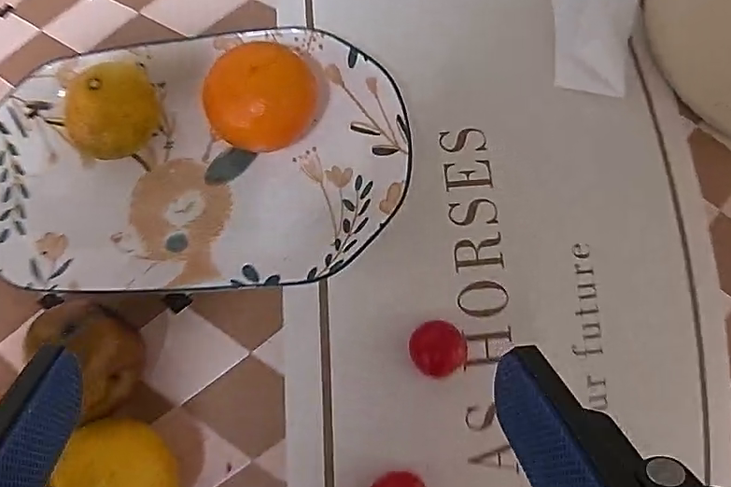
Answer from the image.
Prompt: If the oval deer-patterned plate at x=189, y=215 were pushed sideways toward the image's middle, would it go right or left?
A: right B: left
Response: A

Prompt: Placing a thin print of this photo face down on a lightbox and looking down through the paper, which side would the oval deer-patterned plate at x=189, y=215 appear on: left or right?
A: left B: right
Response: B

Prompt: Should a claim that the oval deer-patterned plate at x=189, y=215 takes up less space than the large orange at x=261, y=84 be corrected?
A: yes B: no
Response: A

